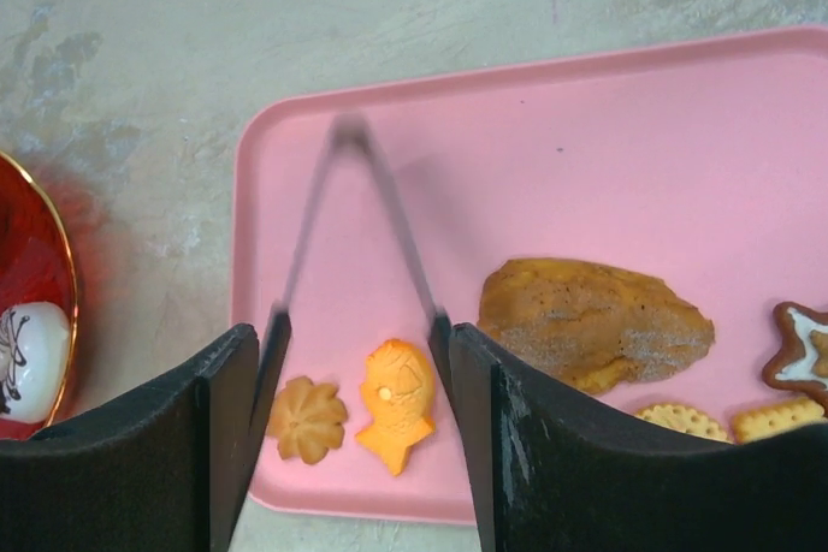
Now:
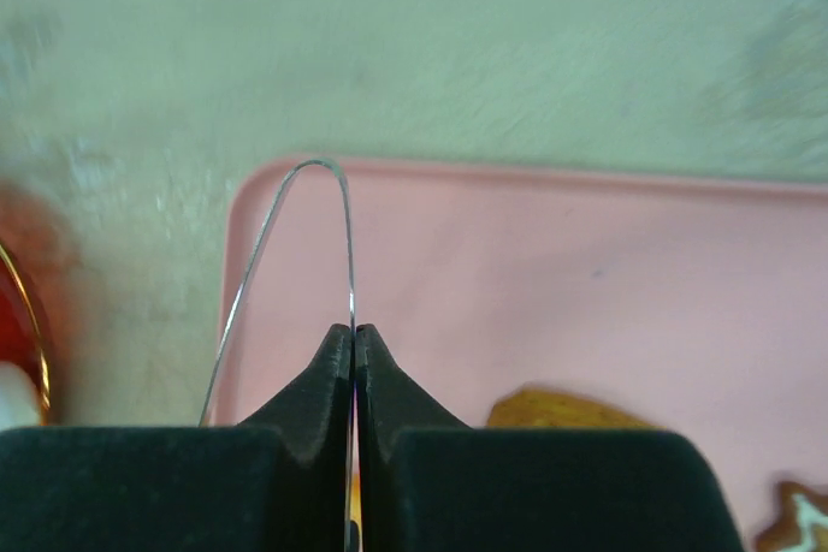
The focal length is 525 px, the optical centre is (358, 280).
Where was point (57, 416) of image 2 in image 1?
[85, 358]
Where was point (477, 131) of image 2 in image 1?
[434, 56]
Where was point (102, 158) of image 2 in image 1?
[130, 131]
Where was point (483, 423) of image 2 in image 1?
[476, 300]
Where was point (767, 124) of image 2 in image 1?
[679, 6]
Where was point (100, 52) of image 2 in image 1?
[130, 52]
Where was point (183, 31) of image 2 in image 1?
[194, 26]
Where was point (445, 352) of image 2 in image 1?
[428, 240]
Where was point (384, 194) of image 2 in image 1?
[362, 117]
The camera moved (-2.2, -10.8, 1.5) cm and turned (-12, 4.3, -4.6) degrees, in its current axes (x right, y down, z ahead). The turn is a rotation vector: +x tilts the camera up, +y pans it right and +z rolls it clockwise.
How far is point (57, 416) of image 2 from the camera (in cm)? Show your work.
Match in image 1: (85, 358)
Lens distortion: small
Without the rotation = (85, 358) rotated by (12, -4.3, 4.6) degrees = (33, 224)
Parallax in y = 224 - 416 = -192 px
Pixels from centre = 224 - 280 = -56 px
Depth = (focal length * move down - pixels from centre * move ahead) / parallax = (525 * (-10.8) - (-56) * 1.5) / (-192) = (-5670 - (-84)) / (-192) = -5586 / (-192) = 29.1 cm
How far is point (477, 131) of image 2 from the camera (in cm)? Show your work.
Match in image 1: (434, 56)
Lens distortion: small
Without the rotation = (434, 56) rotated by (12, -4.3, 4.6) degrees = (425, -79)
Parallax in y = -79 - 131 = -210 px
Pixels from centre = -79 - 280 = -359 px
Depth = (focal length * move down - pixels from centre * move ahead) / parallax = (525 * (-10.8) - (-359) * 1.5) / (-210) = (-5670 - (-538.5)) / (-210) = -5131.5 / (-210) = 24.4 cm
